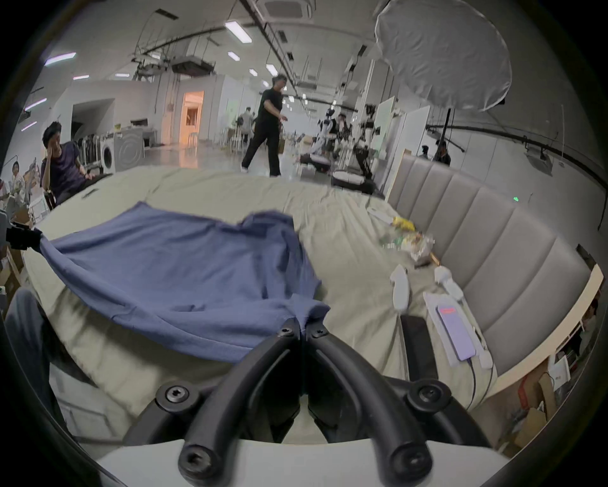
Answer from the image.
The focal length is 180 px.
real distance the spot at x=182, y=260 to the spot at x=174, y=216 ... 22 centimetres
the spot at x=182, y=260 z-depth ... 35 centimetres
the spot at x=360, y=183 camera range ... 252 centimetres
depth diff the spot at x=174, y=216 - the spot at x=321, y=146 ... -323 centimetres
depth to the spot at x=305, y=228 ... 57 centimetres
